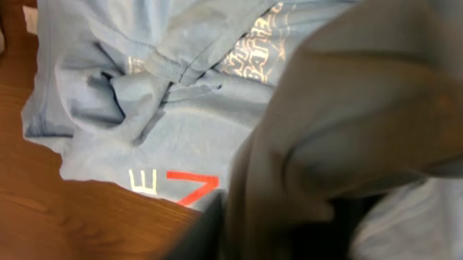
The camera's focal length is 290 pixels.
Align with the white tag at [31, 11]: left or right?
left
How much further along its pointing direction must the tool tip go to reach the level of the white tag at [31, 11]? Measure in centimeters.
23.7
